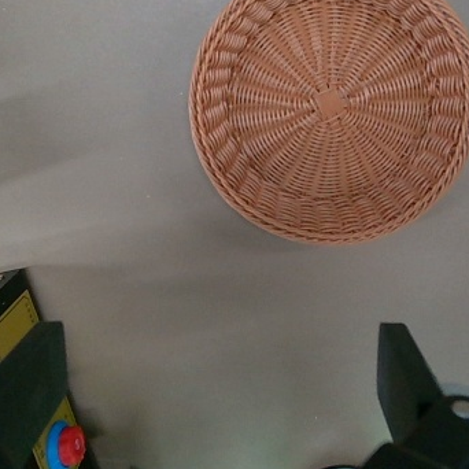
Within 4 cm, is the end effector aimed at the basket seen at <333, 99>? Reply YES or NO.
NO

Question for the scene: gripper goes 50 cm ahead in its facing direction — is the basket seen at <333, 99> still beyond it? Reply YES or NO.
NO

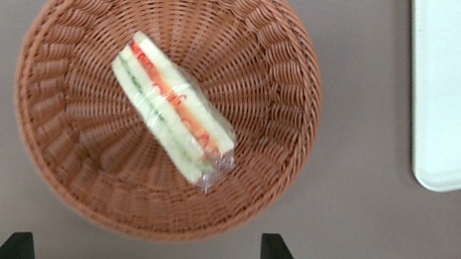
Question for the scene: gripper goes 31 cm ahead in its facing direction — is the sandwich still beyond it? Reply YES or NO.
NO

